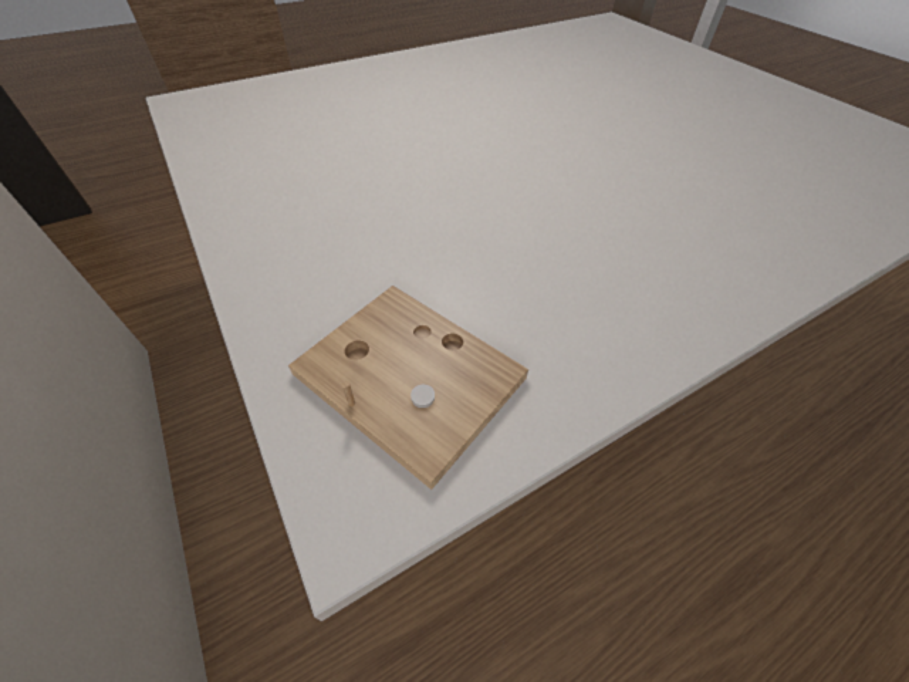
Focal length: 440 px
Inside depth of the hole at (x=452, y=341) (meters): 0.014
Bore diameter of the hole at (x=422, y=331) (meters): 0.021
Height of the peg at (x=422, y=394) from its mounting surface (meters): 0.006
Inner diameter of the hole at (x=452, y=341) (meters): 0.026
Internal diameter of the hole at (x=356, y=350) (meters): 0.028
